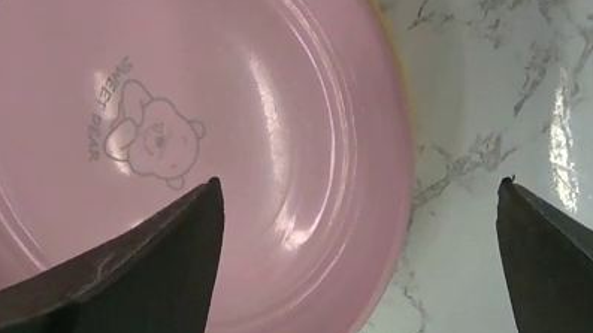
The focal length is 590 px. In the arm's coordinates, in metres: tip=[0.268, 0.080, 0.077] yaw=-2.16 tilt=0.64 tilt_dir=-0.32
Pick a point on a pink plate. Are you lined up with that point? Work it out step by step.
Pink plate: at (124, 29)
Spot straight below the gripper: (389, 142)
Error right in the image ≈ -0.104 m
Error up in the image ≈ 0.035 m
Image right, in the arm's axes = (cos(yaw), sin(yaw)) = (cos(-2.16), sin(-2.16)) = (-0.556, -0.831)
Image up, in the arm's axes = (-sin(yaw), cos(yaw)) = (0.831, -0.556)
Move = error right × image right + error up × image up = -0.104 × (-0.556, -0.831) + 0.035 × (0.831, -0.556) = (0.087, 0.067) m
Target = tip + move = (0.268, 0.080) + (0.087, 0.067) = (0.355, 0.147) m
Distance to move = √(0.087² + 0.067²) = 0.110 m
Lined up (within 0.02 m)? 0.110 ≥ 0.02, so no
